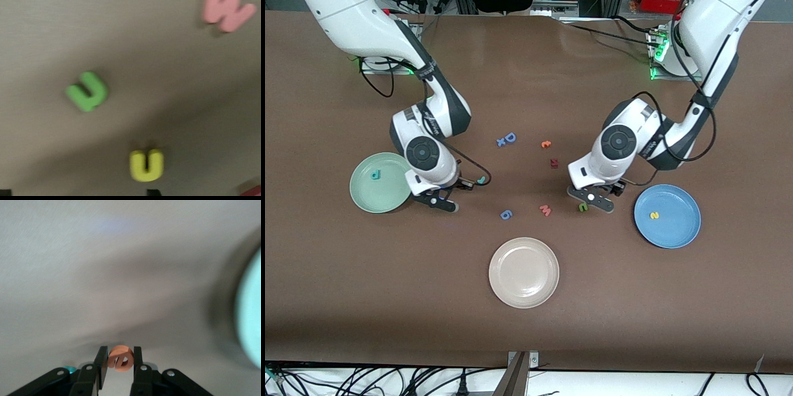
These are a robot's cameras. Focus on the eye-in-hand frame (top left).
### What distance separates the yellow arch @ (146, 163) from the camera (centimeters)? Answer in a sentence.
The distance from the camera to the yellow arch @ (146, 163) is 22.1 cm.

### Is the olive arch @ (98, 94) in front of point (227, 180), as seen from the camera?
yes

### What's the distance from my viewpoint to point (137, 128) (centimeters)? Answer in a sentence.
The picture puts point (137, 128) at a depth of 21.3 cm.

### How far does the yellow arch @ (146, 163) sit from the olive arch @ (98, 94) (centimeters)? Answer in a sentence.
distance from the olive arch @ (98, 94) to the yellow arch @ (146, 163) is roughly 7.1 cm

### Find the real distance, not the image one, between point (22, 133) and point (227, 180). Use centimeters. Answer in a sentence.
From point (22, 133) to point (227, 180) it is 17.0 cm.

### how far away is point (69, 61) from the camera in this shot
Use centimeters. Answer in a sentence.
Relative to the camera, point (69, 61) sits at a depth of 19.5 cm.

